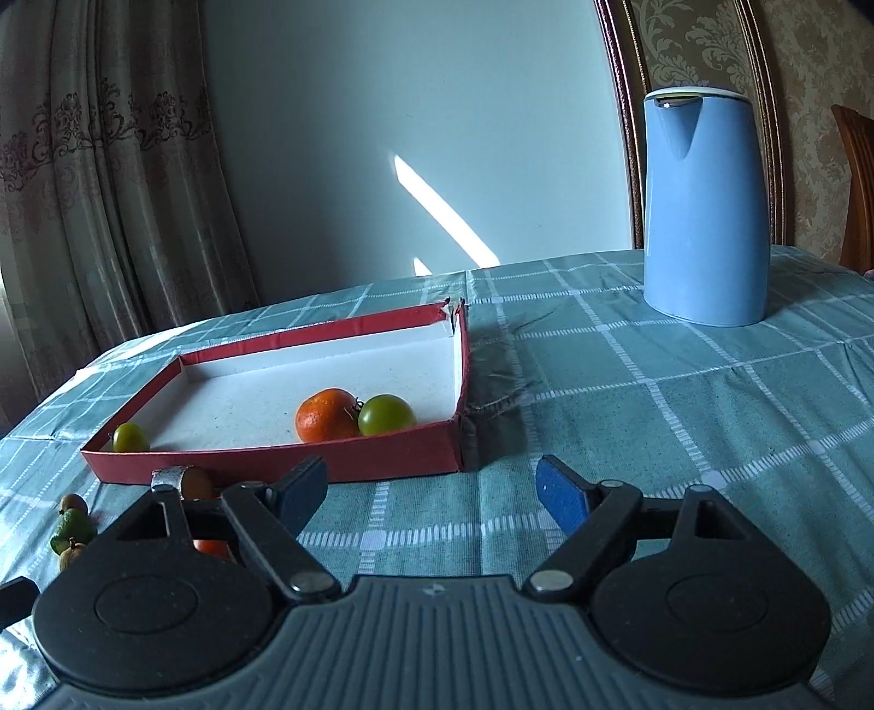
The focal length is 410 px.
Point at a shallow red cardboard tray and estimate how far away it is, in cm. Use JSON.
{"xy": [426, 449], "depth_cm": 21.4}
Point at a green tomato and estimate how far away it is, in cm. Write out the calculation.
Position in the image: (383, 413)
Endpoints: (358, 418), (411, 408)
Span in the image = sqrt((411 - 358)**2 + (418 - 408)**2) = 54 px
Actual span ~ 3.2 cm
Depth = focal length * actual span / span in the image = 410 * 3.2 / 54 = 24.3 cm
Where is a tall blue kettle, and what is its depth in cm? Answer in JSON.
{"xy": [705, 218], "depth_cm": 29.2}
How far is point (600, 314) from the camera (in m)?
0.379
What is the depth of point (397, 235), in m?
1.114
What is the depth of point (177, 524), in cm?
7.0
